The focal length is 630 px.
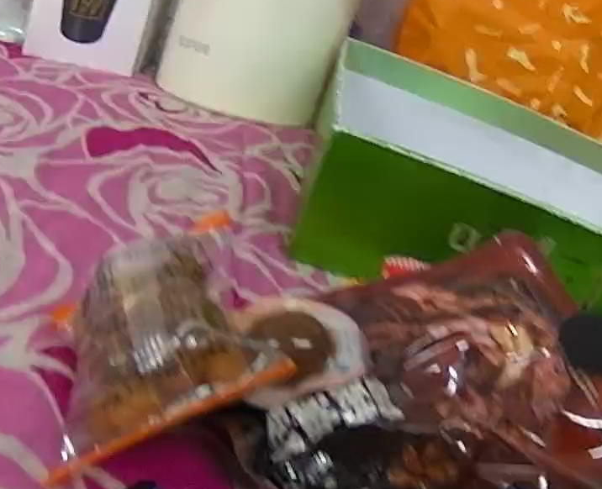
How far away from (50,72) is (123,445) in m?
0.337

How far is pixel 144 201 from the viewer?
28.8cm

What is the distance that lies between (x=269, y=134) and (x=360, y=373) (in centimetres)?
26.9

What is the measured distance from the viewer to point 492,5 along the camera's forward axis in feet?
1.492

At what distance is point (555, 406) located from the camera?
19.5cm

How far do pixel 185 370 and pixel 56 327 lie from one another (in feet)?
0.231

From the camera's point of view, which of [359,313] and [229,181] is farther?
[229,181]

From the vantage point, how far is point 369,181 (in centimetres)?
27.6

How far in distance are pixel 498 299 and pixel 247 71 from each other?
27.6 centimetres

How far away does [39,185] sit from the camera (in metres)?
0.269

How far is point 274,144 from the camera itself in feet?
1.346

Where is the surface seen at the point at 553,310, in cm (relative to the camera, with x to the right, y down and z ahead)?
(9.4, 2.3, 22.0)

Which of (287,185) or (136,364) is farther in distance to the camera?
(287,185)

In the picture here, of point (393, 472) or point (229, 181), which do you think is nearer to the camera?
point (393, 472)

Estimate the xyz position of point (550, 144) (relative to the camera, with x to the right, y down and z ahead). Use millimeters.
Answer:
(196, -84, 469)

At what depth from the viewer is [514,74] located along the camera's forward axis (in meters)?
0.480

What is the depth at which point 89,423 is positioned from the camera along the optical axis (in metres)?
0.154

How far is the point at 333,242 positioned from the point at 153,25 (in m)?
0.272

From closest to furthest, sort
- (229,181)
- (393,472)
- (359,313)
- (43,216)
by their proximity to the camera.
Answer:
1. (393,472)
2. (359,313)
3. (43,216)
4. (229,181)

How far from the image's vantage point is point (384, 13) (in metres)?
0.527

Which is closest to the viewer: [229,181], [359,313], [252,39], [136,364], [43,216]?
[136,364]

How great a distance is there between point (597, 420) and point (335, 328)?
0.096 metres

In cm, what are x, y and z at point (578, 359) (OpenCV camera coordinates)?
(8.1, 3.2, 17.0)
